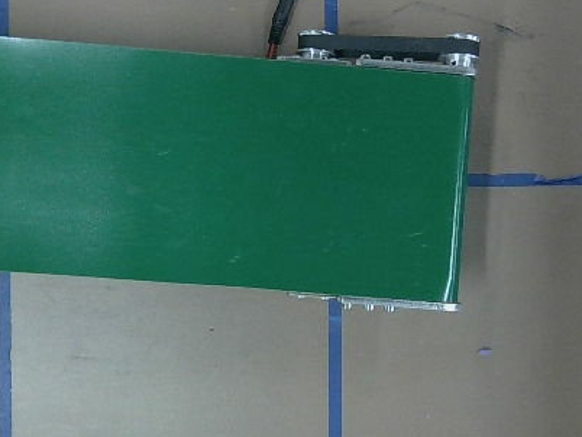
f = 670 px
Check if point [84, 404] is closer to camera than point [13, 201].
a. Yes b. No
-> b
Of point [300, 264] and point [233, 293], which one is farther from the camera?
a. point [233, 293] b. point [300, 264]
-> a
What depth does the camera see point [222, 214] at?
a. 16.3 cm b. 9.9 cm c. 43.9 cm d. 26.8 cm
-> c
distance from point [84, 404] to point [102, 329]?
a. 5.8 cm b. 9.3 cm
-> a
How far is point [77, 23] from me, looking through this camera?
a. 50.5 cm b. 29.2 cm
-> a
